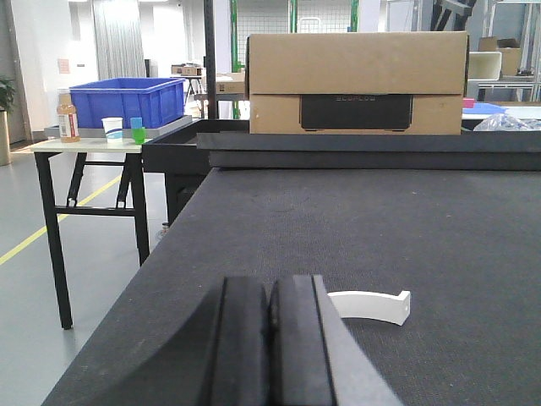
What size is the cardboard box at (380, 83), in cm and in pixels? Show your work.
Actual size ≈ 47.7 cm
Opposite edges: (248, 83), (463, 83)
Apparent size = 463 − 248 = 215 px
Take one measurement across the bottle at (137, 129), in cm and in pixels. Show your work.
Actual size ≈ 9.0 cm
Opposite edges: (136, 118), (140, 143)
Apparent size = √((140 − 136)² + (143 − 118)²) = 25 px
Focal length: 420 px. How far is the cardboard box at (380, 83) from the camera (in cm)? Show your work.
Distance from the camera = focal length × actual size ÷ apparent size = 420 × 47.7 ÷ 215 = 93.2 cm
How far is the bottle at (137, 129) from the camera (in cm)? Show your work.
Distance from the camera = focal length × actual size ÷ apparent size = 420 × 9.0 ÷ 25 = 151.2 cm
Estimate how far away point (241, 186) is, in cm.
86.4
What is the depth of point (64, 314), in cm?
165.4
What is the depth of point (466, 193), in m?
0.767
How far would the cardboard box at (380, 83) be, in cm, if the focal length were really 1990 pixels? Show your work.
Distance from the camera = focal length × actual size ÷ apparent size = 1990 × 47.7 ÷ 215 = 441.5 cm
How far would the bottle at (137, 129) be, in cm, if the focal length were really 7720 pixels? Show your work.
Distance from the camera = focal length × actual size ÷ apparent size = 7720 × 9.0 ÷ 25 = 2779.2 cm
